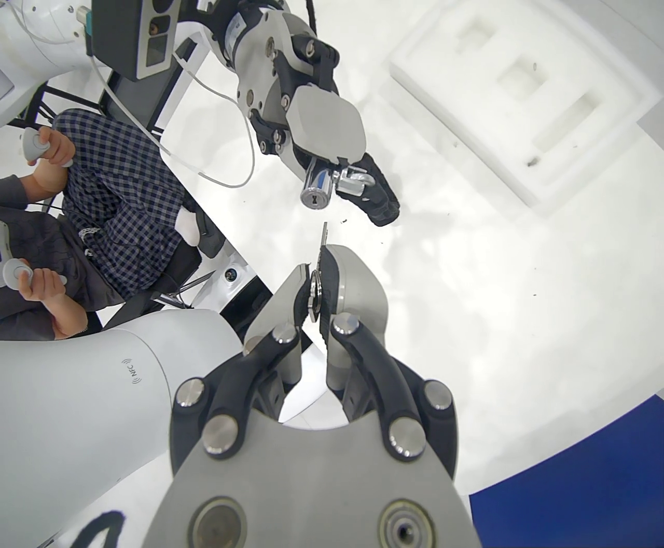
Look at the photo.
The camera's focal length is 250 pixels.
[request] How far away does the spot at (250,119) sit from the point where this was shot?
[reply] 19.0 cm.
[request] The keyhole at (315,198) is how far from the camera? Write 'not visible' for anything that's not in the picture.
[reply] 15.2 cm.
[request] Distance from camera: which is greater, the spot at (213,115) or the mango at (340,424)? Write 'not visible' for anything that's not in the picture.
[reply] not visible
